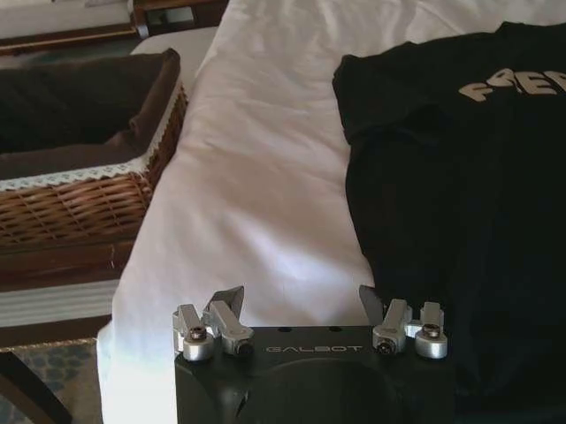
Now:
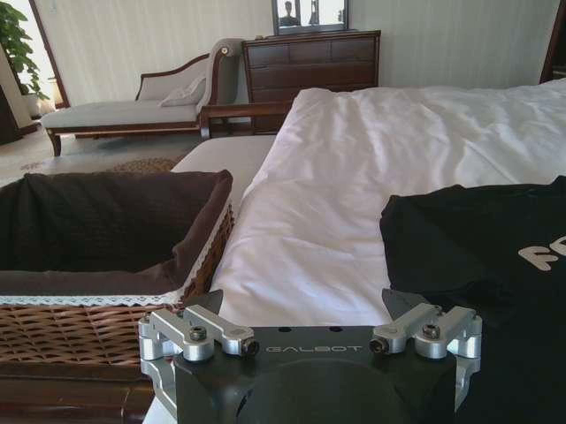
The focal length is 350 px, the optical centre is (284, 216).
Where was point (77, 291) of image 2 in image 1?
[41, 171]
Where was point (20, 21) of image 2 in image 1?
out of view
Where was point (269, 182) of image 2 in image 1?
[219, 58]
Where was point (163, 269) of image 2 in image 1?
[123, 137]
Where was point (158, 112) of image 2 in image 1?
[84, 14]
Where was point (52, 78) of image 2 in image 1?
out of view
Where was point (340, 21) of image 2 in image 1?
out of view
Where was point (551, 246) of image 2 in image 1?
[488, 81]
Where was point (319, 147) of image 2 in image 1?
[268, 22]
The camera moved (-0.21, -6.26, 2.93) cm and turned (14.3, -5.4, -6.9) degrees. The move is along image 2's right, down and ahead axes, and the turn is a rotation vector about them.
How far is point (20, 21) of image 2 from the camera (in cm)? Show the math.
In image 1: out of view, so can't triangulate
Depth by eye ~ 391.6 cm
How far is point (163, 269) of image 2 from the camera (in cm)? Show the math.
In image 1: (123, 137)
Lens distortion: small
Without the rotation = (123, 137) rotated by (-14.3, 5.4, 6.9) degrees = (170, 211)
Disparity in y = 211 - 269 = -58 px
Pixels from centre = 211 - 216 = -5 px
Depth = (focal length * move down - pixels from centre * move ahead) / disparity = (350 * (-6.26) - (-5) * 2.93) / (-58) = (-2191 - (-14.65)) / (-58) = -2176.35 / (-58) = 37.5 cm
